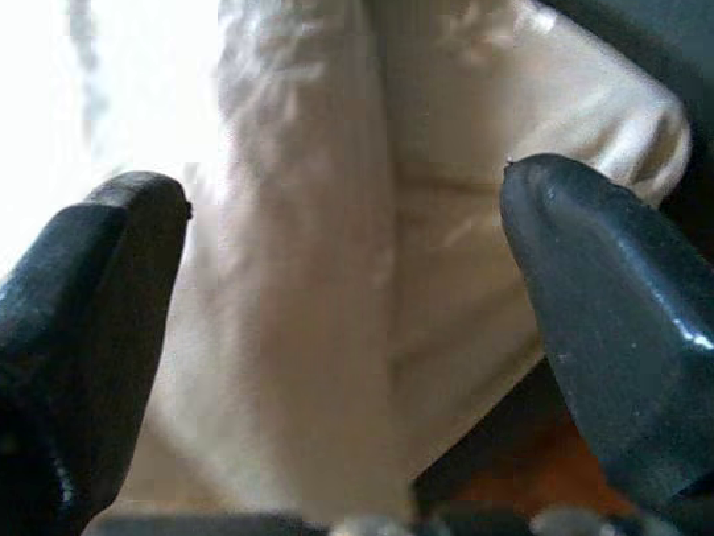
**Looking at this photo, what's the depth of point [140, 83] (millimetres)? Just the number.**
238

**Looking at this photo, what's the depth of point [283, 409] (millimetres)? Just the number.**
181

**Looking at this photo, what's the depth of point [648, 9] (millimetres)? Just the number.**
358

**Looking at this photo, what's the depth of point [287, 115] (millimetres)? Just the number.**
232

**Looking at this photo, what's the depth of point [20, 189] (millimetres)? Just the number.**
220

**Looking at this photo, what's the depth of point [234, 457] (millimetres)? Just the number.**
176

